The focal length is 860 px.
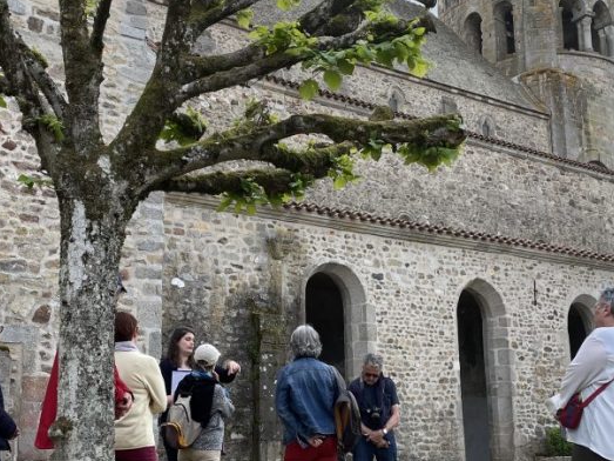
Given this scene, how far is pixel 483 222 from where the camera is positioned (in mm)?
19353

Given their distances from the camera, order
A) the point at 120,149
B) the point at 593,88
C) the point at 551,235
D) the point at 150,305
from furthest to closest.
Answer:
the point at 593,88
the point at 551,235
the point at 150,305
the point at 120,149

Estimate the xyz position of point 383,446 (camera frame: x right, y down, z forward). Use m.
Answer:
(0.64, 1.82, 7.21)

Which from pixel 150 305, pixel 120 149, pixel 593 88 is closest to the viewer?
pixel 120 149

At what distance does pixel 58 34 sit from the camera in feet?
28.5

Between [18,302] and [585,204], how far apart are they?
1684cm

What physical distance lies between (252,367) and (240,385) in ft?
1.00

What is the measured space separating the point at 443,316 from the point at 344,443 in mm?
9051

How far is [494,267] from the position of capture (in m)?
15.3

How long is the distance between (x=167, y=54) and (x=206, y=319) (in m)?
7.18

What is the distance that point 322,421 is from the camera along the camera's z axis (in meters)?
5.57

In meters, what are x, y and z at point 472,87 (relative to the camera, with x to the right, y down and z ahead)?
(4.65, -4.01, 24.57)

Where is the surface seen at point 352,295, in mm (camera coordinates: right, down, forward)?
(728, 1039, 13712)

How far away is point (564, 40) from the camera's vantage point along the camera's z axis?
30163 mm

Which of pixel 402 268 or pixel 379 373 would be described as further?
pixel 402 268

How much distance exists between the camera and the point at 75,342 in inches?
178

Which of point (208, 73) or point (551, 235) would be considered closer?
point (208, 73)

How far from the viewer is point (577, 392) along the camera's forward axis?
14.8ft

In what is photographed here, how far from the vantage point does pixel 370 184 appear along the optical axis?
1781cm

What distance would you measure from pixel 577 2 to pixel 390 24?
26672 millimetres

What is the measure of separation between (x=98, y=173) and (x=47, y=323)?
3749 millimetres

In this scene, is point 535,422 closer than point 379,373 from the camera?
No

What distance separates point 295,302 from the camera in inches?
511
